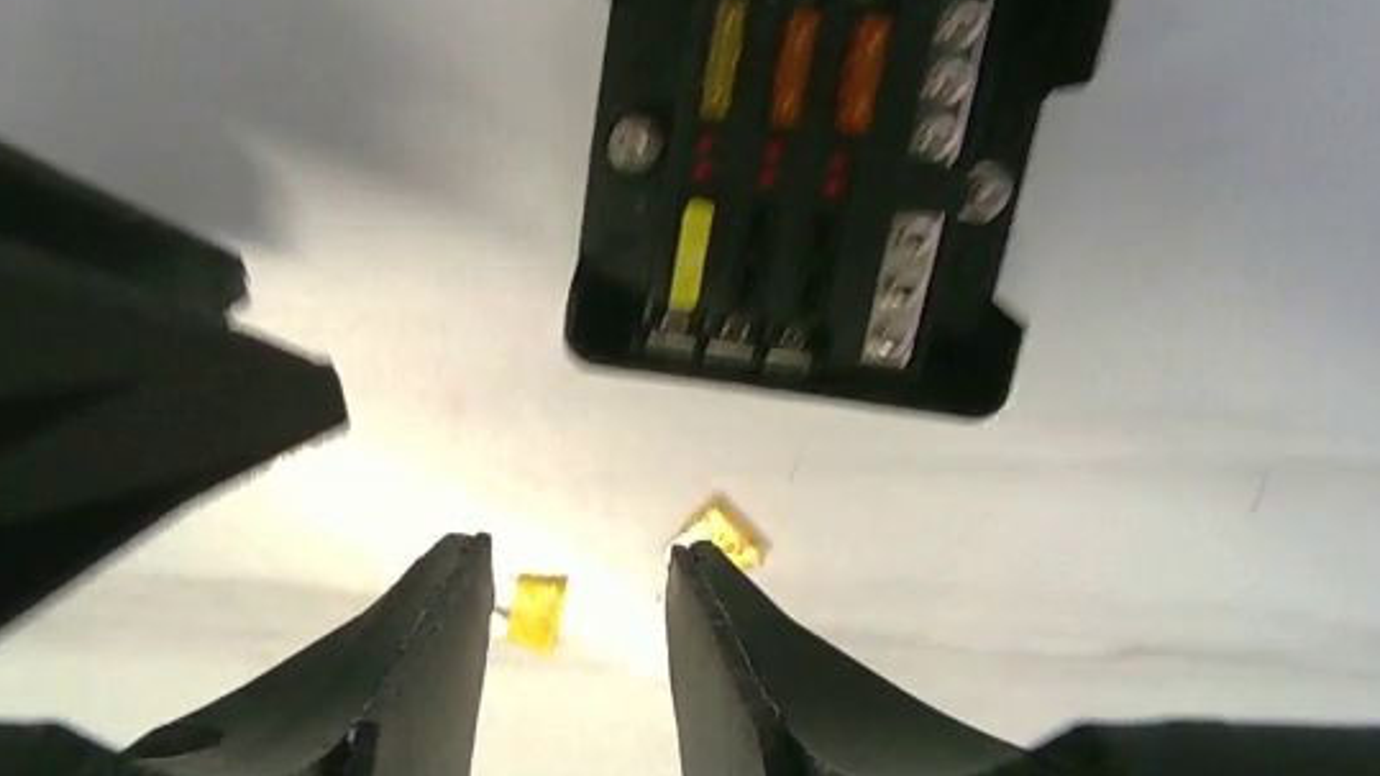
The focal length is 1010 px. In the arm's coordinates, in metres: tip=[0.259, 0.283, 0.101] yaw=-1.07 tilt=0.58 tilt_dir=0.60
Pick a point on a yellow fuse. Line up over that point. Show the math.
Yellow fuse: at (733, 8)
Where the gripper would land: (598, 399)
Error right in the image ≈ 0.026 m
Error up in the image ≈ 0.081 m
Image right, in the arm's axes = (cos(yaw), sin(yaw)) = (cos(-1.07), sin(-1.07)) = (0.480, -0.877)
Image up, in the arm's axes = (-sin(yaw), cos(yaw)) = (0.877, 0.480)
Move = error right * image right + error up * image up = 0.026 * (0.480, -0.877) + 0.081 * (0.877, 0.480) = (0.084, 0.016) m
Target = tip + move = (0.259, 0.283) + (0.084, 0.016) = (0.343, 0.299) m
Distance to move = sqrt(0.084^2 + 0.016^2) = 0.086 m
Lined up to begin with (within 0.02 m)? 0.086 >= 0.02, so no
